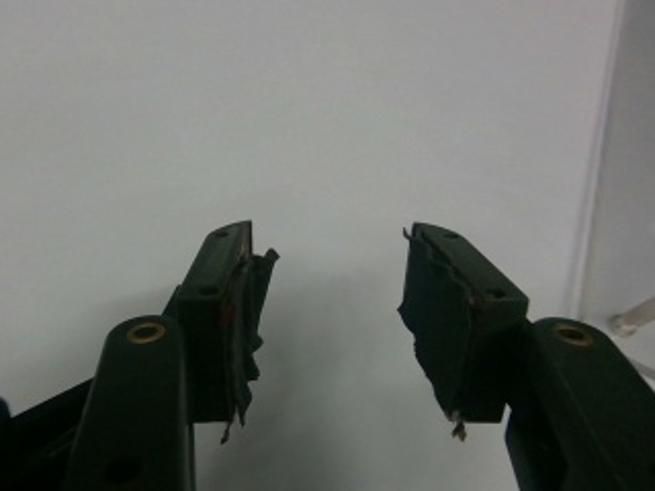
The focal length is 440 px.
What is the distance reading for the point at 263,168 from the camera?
0.573ft

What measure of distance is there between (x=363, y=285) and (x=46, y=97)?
0.502ft

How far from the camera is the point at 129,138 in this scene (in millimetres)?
171

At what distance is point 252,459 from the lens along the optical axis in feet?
0.379

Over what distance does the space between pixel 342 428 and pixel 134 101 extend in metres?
0.155

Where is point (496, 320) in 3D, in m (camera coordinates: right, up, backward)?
(0.028, -0.013, -0.077)

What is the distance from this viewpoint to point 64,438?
2.42 inches

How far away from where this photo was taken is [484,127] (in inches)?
8.39

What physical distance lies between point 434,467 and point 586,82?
0.222 metres

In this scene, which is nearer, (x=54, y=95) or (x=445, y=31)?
(x=54, y=95)

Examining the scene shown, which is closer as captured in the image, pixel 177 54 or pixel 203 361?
pixel 203 361

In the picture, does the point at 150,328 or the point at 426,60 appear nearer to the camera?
the point at 150,328

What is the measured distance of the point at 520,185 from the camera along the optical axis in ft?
0.640

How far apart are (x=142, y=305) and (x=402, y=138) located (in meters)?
0.130

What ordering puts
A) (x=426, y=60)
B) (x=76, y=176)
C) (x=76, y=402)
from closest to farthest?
(x=76, y=402)
(x=76, y=176)
(x=426, y=60)

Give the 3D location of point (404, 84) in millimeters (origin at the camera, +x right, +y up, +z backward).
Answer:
(37, 79, -222)

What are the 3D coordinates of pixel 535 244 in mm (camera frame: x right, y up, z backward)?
(79, 0, -177)

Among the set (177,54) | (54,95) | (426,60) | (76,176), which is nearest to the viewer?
(76,176)

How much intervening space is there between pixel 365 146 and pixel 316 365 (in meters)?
0.100

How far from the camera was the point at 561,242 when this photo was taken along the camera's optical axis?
0.180 meters

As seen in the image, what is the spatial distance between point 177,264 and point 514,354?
0.345 feet

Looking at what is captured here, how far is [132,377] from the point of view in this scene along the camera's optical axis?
6.0 centimetres

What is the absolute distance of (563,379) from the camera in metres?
0.064
